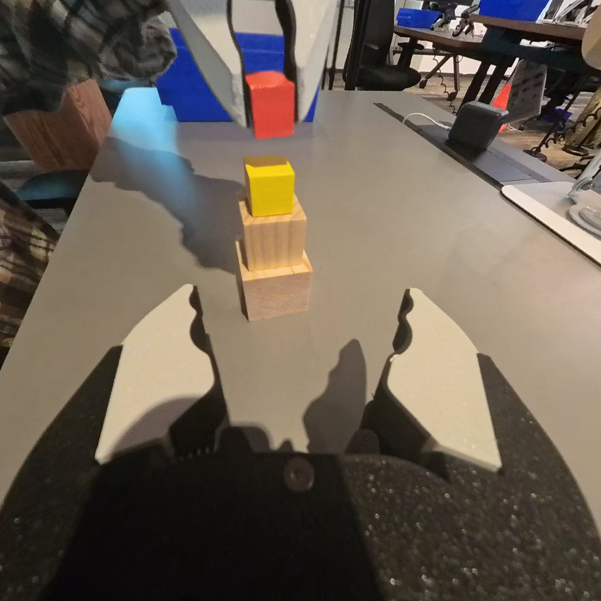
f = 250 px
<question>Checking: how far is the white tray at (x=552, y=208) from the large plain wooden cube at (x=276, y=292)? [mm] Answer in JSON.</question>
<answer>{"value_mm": 434}</answer>
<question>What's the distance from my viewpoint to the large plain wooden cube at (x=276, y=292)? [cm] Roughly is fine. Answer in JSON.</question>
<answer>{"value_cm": 19}</answer>
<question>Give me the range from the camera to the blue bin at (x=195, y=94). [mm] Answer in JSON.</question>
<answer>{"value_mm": 442}</answer>
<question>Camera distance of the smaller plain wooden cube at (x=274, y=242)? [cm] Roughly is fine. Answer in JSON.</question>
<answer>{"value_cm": 16}</answer>
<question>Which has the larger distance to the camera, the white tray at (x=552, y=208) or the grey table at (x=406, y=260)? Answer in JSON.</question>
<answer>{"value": "white tray"}</answer>
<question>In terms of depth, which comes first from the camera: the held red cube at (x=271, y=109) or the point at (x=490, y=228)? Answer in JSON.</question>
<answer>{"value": "held red cube at (x=271, y=109)"}</answer>
